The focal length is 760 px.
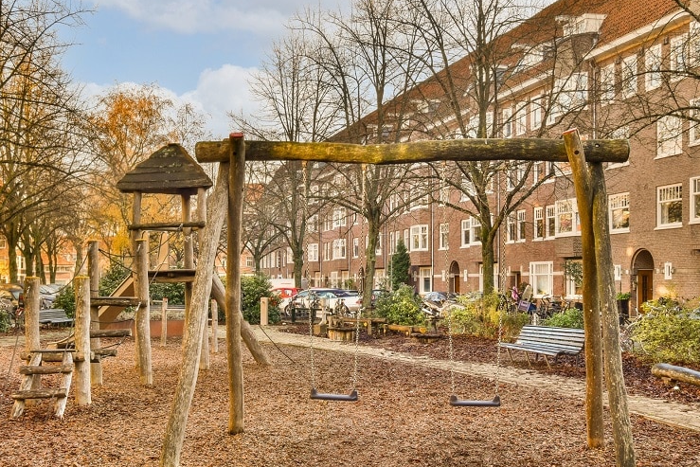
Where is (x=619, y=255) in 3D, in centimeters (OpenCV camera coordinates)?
(1267, 103, 3570)

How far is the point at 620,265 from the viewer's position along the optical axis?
35.4 metres

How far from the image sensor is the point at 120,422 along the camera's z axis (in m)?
9.46

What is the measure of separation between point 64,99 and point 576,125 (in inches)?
660

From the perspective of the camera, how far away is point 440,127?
84.6 ft

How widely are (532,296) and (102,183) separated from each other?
23428 millimetres

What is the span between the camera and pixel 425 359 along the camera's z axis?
55.4 feet

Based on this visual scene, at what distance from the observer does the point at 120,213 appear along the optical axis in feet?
135

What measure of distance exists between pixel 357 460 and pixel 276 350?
1249 centimetres

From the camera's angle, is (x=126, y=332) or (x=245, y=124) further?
(x=245, y=124)

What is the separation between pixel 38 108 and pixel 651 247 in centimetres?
2633

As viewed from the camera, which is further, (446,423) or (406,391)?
(406,391)

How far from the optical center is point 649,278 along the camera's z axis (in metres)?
34.8

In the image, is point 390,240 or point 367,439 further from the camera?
point 390,240

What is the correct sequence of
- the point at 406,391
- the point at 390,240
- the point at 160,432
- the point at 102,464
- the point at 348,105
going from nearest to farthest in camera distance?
the point at 102,464
the point at 160,432
the point at 406,391
the point at 348,105
the point at 390,240

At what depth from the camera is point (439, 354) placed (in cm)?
1776

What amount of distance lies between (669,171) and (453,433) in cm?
2716

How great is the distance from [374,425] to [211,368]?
7062mm

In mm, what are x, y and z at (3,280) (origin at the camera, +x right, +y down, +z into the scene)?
(-30658, 4188, 66904)

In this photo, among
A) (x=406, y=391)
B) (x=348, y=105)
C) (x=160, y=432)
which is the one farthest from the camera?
(x=348, y=105)

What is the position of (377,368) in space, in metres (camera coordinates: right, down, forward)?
(0.55, 2.69, 15.04)

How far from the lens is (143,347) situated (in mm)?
12936

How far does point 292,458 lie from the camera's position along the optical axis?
734 cm
